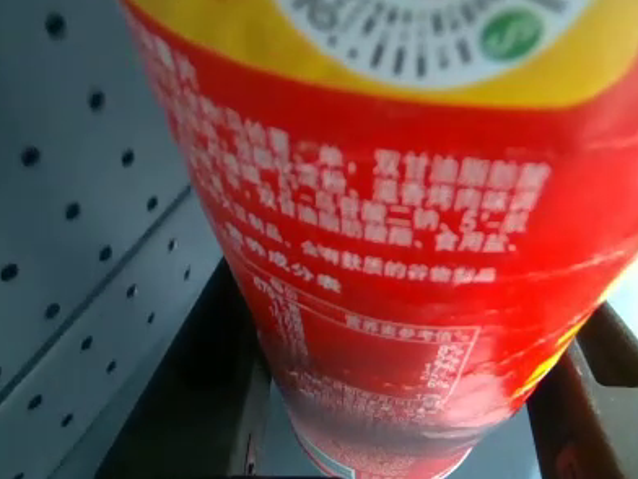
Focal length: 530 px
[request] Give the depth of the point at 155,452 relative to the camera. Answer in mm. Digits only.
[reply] 70
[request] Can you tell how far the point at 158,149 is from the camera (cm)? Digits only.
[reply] 18.5
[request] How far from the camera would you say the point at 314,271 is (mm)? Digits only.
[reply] 54
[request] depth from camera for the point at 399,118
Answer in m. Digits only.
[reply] 0.038
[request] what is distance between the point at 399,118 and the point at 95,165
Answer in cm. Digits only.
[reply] 14.2
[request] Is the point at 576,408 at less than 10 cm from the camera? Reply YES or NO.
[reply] YES.
